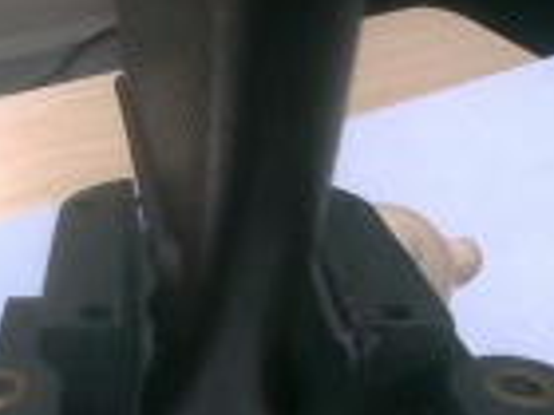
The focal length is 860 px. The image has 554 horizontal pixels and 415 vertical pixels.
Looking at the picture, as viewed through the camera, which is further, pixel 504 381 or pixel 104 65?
pixel 104 65

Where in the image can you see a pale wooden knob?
[433,247]

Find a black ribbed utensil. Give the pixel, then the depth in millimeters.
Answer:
(239,25), 58 millimeters

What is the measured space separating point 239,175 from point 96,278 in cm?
2.7

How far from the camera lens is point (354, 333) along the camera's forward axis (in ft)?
0.260

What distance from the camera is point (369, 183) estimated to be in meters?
0.353

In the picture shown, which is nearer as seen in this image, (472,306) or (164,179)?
(164,179)

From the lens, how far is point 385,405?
0.257 ft

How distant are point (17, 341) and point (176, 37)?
3.3cm

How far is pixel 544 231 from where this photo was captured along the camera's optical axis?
35.3 cm

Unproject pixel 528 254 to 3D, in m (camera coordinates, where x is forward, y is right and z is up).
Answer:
(0.338, 0.090, -0.018)

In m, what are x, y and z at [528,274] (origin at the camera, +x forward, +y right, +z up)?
(0.329, 0.088, -0.024)

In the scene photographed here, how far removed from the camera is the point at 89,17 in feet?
5.953

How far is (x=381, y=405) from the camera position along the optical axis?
0.078 metres

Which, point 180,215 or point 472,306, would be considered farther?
point 472,306

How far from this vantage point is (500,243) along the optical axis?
0.340 meters

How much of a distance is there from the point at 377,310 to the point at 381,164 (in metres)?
0.290

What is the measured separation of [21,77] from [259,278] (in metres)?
1.628

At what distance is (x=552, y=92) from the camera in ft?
1.483
